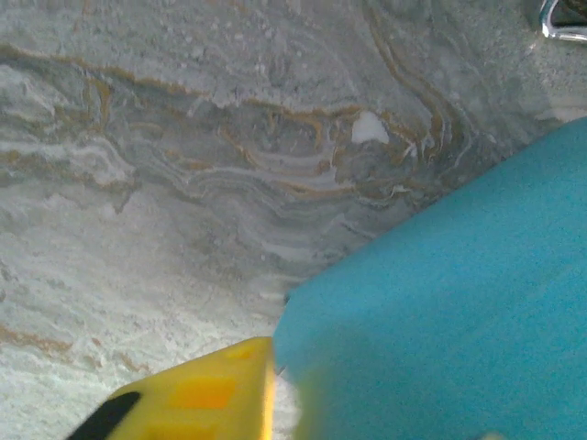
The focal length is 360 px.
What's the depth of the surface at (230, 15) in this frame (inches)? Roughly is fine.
7 in

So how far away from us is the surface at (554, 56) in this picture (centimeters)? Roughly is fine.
22 cm

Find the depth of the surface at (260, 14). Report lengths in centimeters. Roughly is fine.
18 cm

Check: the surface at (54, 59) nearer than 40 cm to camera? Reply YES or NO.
YES

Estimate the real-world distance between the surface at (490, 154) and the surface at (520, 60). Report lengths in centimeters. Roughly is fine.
6 cm

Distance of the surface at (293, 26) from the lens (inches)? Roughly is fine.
7 in

